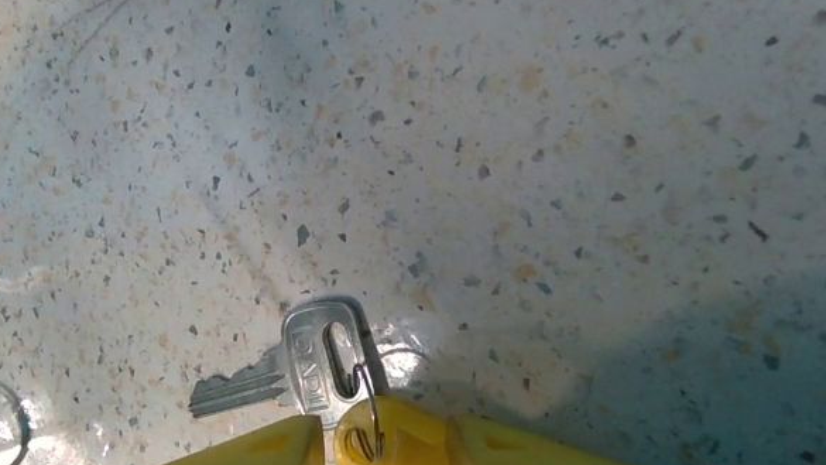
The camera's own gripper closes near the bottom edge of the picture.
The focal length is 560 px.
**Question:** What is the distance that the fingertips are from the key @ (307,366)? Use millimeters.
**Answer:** ~29 millimeters

